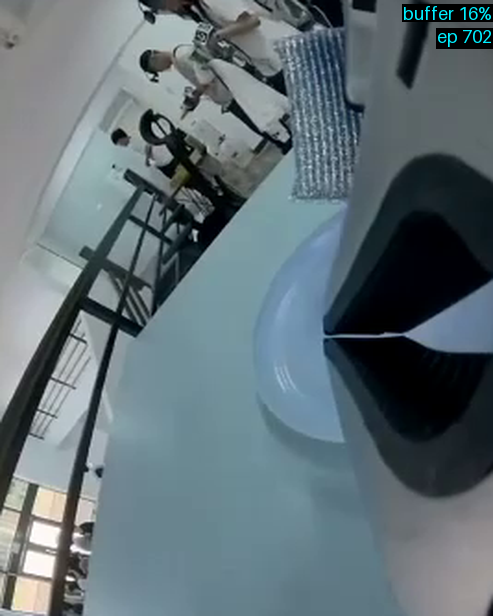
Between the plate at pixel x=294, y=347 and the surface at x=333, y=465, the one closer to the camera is the surface at x=333, y=465.
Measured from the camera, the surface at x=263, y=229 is 561 mm away.
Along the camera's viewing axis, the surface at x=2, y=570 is 2990 mm out.
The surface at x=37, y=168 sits 3032 mm from the camera.
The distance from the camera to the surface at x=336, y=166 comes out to 194 mm.
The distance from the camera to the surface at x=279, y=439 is 275 mm.
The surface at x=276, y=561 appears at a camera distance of 193 mm.
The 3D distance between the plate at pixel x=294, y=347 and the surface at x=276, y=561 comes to 211 mm.
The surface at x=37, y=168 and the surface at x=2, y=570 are 8138 mm apart.
